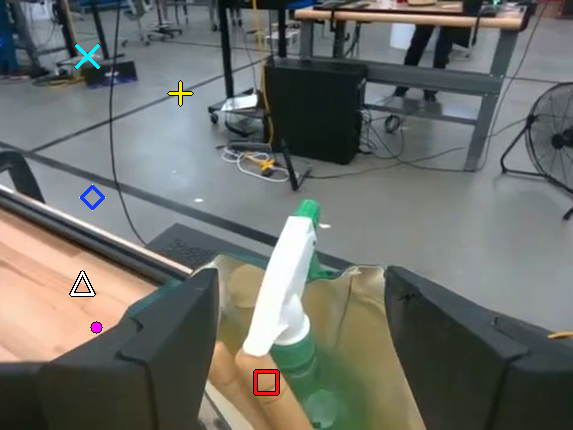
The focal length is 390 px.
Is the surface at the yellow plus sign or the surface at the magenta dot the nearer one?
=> the surface at the magenta dot
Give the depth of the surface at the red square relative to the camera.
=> 0.2 m
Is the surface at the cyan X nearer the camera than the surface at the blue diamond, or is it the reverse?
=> the surface at the blue diamond
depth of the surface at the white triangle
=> 0.4 m
